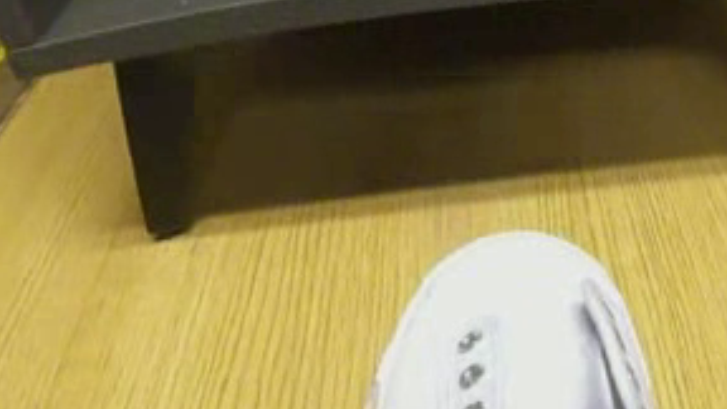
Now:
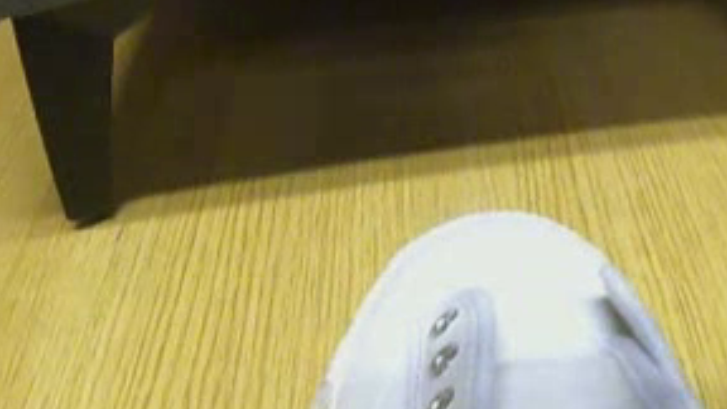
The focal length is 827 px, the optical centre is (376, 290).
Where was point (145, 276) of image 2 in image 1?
[219, 282]
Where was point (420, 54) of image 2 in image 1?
[458, 94]
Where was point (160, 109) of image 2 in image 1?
[229, 137]
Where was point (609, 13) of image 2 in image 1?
[626, 60]
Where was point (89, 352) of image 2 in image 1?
[172, 346]
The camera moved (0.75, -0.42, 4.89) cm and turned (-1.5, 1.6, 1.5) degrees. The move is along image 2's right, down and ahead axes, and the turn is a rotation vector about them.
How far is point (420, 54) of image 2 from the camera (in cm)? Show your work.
Same point in image 1: (458, 94)
Lens distortion: too large to triangulate
Depth by eye ≈ 34.7 cm
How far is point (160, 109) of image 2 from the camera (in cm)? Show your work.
Same point in image 1: (229, 137)
Lens distortion: too large to triangulate
Depth by eye ≈ 35.5 cm
